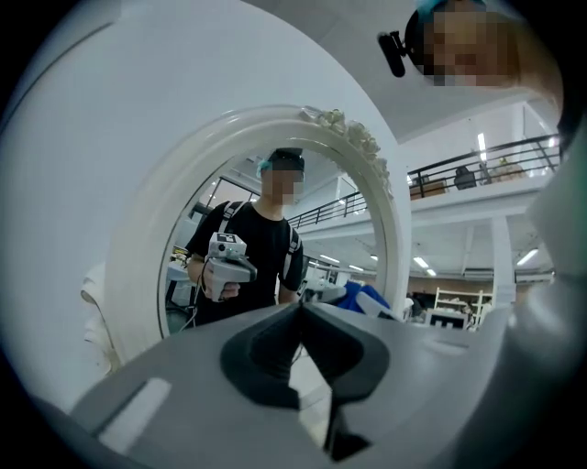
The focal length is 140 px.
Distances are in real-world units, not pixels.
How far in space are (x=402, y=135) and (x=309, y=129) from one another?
4.044 m

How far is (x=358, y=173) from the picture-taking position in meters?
0.315

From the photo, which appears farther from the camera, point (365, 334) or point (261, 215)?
point (261, 215)

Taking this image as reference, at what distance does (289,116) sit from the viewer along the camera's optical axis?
0.539 ft

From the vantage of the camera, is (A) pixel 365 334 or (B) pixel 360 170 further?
(B) pixel 360 170

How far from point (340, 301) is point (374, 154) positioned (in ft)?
1.110

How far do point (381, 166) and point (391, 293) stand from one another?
341 mm

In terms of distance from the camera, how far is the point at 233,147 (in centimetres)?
12.5

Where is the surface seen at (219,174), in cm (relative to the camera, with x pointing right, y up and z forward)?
(-8.2, 6.4, 12.8)

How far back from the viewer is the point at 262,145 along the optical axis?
14.9 centimetres

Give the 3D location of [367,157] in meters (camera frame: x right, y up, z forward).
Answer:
(0.159, 0.179, 0.271)

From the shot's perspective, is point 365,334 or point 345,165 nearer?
point 365,334

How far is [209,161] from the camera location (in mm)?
114

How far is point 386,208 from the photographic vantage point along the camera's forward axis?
337mm

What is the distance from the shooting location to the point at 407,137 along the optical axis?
2.401 m

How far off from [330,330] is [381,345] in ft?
0.111

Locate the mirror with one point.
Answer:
[266, 238]

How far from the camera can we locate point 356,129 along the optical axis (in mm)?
233
